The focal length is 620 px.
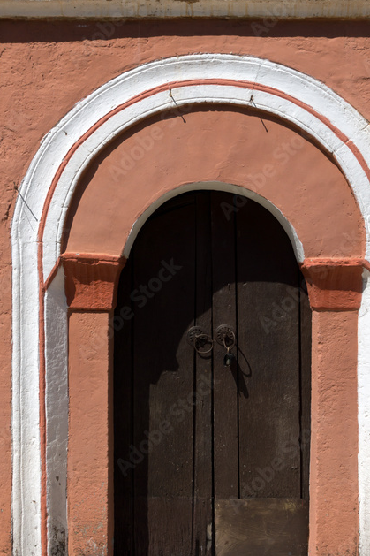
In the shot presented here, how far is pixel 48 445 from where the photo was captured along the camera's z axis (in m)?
3.05

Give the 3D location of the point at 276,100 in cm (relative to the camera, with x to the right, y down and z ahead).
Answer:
(47, -89, 319)

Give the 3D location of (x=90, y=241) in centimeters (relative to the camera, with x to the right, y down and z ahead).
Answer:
(-47, -18, 316)

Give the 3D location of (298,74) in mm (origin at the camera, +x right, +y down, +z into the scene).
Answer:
(574, -1026, 3198)

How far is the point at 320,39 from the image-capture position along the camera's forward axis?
10.6 feet

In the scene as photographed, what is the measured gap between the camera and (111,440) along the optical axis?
125 inches

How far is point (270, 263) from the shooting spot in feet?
11.1

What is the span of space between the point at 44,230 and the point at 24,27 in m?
1.04

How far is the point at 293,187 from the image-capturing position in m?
3.17

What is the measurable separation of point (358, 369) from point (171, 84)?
1725 mm

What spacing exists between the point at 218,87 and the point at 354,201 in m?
0.90

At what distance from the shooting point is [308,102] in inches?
126

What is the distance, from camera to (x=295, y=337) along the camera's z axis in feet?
10.9

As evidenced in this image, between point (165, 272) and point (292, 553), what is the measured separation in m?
1.65

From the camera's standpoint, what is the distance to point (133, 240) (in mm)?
3297

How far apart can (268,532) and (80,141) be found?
2253 mm

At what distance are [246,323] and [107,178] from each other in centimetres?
105

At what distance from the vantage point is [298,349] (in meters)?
3.33
